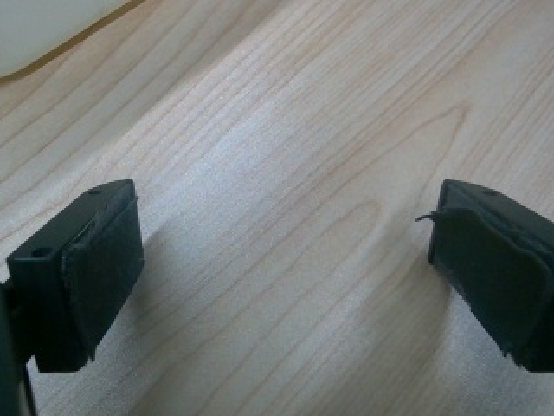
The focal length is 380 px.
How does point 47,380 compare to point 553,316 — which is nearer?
point 553,316

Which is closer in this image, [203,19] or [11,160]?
[11,160]

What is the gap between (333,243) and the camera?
4.11 inches

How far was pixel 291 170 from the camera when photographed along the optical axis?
113 mm

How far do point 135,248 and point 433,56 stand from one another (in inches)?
4.70

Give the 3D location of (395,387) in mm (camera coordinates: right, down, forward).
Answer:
(28, 43, 90)

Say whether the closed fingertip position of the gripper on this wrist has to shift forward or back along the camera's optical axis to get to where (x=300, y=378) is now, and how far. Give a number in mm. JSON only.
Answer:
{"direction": "back", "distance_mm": 22}

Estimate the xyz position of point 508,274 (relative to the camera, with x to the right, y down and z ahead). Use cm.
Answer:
(4.3, 1.2, 7.2)

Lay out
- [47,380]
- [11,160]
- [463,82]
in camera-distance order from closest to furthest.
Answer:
1. [47,380]
2. [11,160]
3. [463,82]

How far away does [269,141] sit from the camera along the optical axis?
117mm

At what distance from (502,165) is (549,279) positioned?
0.210ft

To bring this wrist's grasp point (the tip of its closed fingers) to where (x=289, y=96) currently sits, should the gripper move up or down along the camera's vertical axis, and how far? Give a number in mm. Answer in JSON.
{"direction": "up", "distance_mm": 39}

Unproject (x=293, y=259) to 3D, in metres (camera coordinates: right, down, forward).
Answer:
(0.004, 0.014, 0.102)

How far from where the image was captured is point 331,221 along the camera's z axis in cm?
10.7

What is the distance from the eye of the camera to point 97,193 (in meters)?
0.083

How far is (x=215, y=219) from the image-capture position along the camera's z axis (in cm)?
10.6

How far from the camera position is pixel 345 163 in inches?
4.54

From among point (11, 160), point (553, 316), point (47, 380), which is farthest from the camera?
point (11, 160)

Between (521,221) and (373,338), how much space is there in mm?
43

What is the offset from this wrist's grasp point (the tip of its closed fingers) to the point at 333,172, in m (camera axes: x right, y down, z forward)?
(0.013, -0.013, 0.002)

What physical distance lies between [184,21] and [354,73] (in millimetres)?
66

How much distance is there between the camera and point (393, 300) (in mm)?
99

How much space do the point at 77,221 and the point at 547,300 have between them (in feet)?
0.278

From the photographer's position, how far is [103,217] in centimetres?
7.4

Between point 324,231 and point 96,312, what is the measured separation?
61 millimetres

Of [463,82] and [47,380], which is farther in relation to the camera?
[463,82]

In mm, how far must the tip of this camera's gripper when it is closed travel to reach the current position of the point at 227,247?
22
